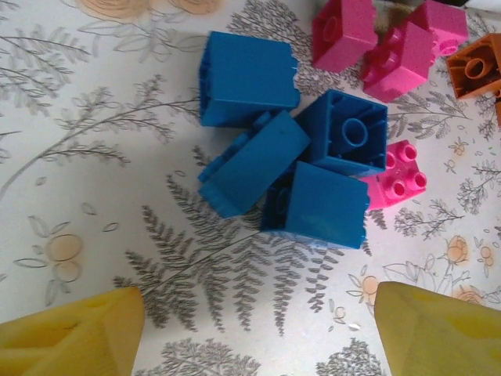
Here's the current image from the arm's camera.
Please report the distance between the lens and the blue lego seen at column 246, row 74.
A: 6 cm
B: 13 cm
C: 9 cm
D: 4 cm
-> B
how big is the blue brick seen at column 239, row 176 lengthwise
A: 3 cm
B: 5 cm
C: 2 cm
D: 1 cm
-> B
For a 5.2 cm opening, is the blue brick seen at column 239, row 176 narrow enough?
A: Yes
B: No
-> A
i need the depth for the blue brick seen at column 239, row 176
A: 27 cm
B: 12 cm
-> B
